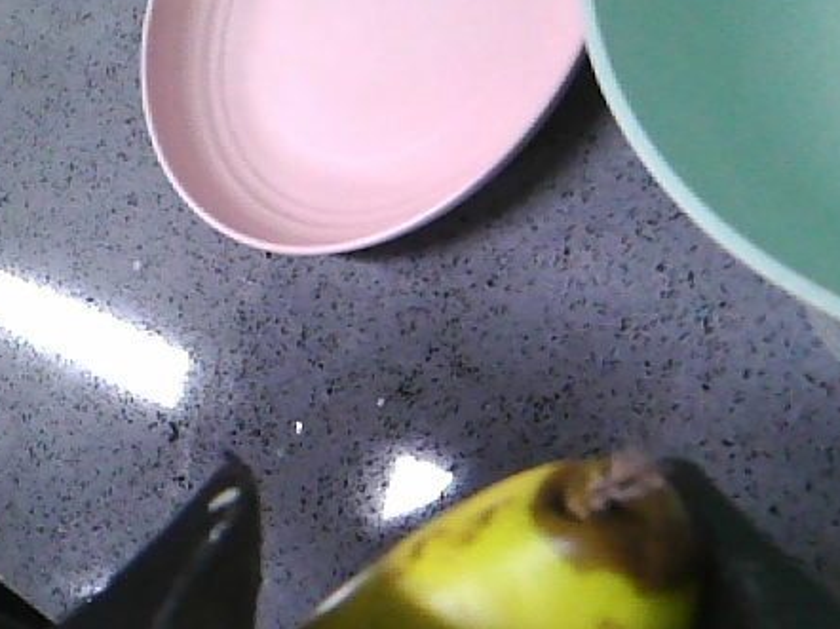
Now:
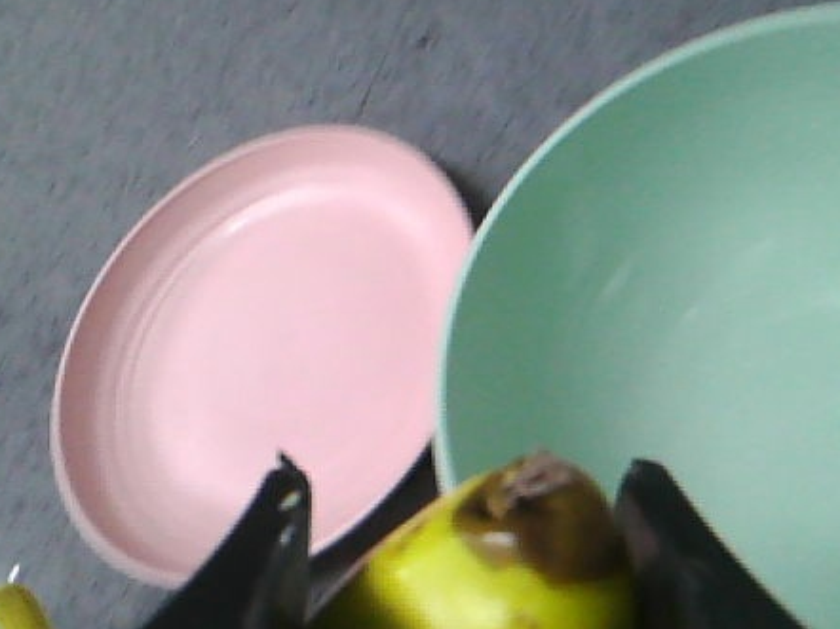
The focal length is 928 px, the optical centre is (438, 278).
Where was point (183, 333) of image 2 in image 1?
[271, 2]
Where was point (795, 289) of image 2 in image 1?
out of view
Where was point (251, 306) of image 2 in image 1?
out of view
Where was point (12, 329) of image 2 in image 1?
[93, 25]
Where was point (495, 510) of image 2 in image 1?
on the gripper
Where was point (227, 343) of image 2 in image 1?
[320, 6]
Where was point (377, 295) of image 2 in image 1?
out of view
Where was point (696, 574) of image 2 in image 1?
on the gripper
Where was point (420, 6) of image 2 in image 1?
out of view
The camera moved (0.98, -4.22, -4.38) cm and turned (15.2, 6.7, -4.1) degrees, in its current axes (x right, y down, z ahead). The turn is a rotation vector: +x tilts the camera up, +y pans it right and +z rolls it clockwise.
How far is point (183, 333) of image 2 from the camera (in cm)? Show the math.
Match in image 1: (271, 2)
Lens distortion: small
Corrected for the turn = (271, 2) rotated by (-15.2, -6.7, 4.1) degrees = (177, 237)
Parallax in y = 237 - 333 = -96 px
Pixels from centre = 237 - 278 = -41 px
Depth = (focal length * move down - pixels from centre * move ahead) / parallax = (928 * (-4.22) - (-41) * (-4.38)) / (-96) = (-3916.16 - 179.58) / (-96) = -4095.74 / (-96) = 42.7 cm
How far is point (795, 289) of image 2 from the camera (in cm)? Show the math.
Match in image 1: out of view, so can't triangulate
Depth by eye: about 31.4 cm
